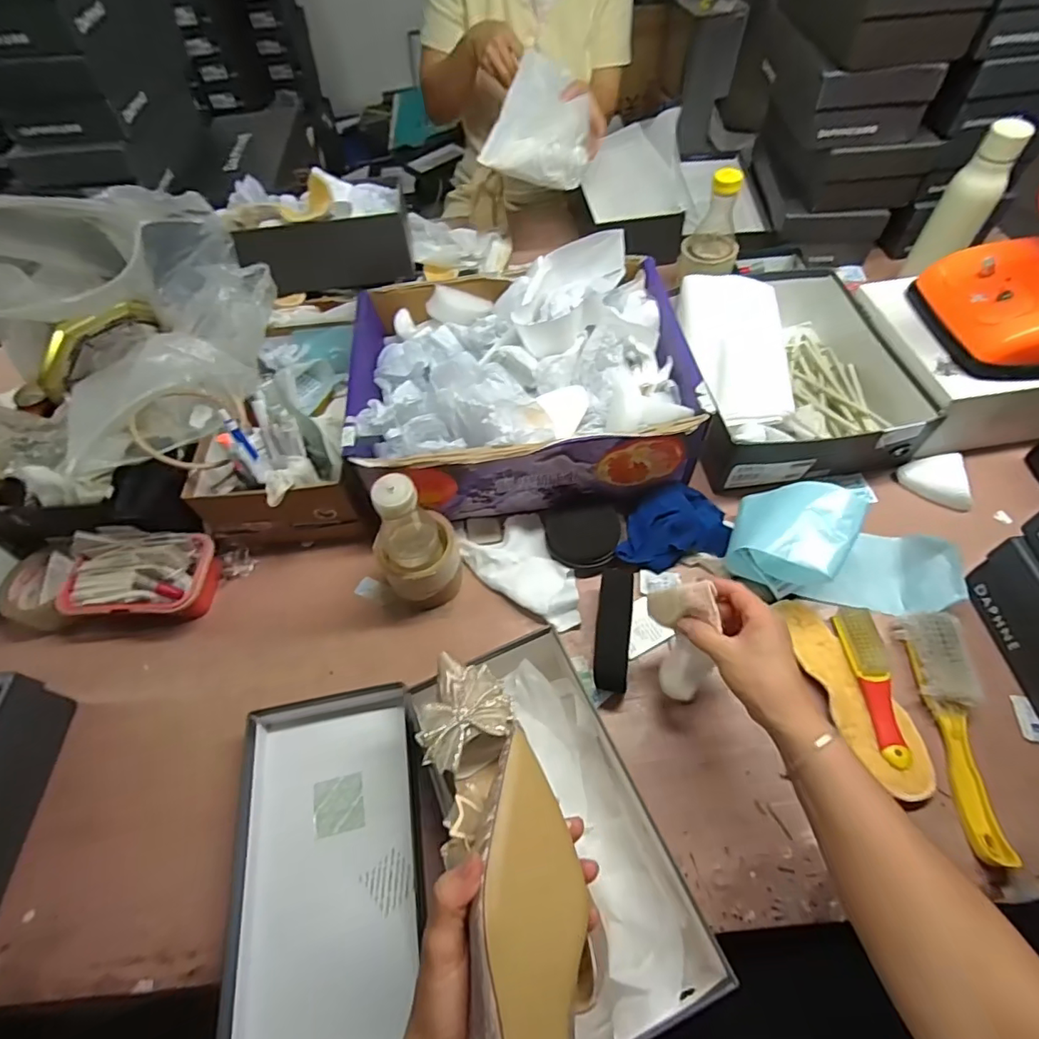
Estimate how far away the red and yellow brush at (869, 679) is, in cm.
54.9
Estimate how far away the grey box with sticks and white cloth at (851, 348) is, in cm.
74.9
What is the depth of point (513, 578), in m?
0.642
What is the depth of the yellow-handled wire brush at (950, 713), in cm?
52.1
